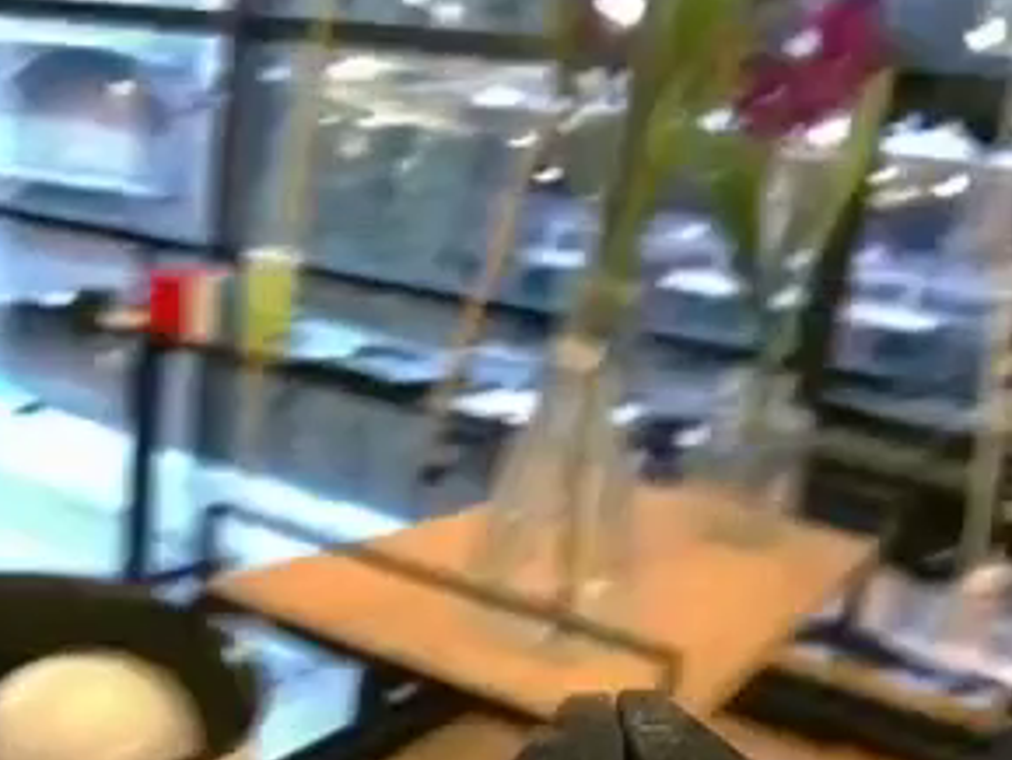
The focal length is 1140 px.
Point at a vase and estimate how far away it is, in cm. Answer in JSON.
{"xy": [747, 464], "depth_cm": 66.7}
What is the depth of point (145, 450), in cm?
308.9
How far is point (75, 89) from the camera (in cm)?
398.9
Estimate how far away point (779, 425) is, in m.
0.67
